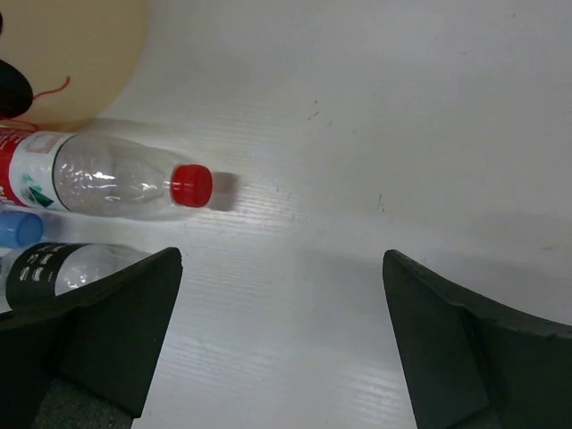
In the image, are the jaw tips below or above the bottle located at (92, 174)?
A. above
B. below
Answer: B
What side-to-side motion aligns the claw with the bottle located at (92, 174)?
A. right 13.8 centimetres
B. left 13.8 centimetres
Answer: B
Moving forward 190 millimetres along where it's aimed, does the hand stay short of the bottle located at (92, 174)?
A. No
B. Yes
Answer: A
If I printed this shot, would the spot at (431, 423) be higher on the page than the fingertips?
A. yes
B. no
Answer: B
